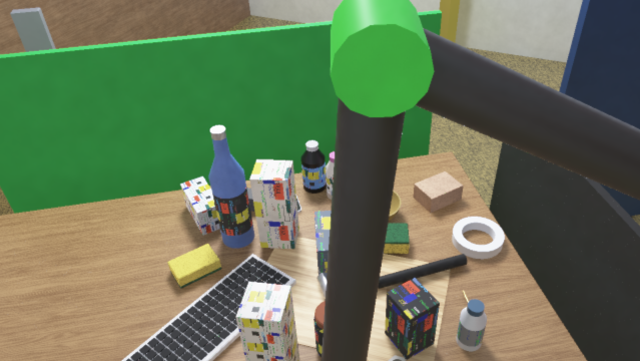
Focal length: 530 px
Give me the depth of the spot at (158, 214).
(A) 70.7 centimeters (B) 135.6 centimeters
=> (B)
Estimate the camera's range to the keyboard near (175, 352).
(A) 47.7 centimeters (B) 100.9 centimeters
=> (B)
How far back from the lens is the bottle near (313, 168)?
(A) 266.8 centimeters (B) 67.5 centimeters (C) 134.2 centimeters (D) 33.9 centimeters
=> (C)
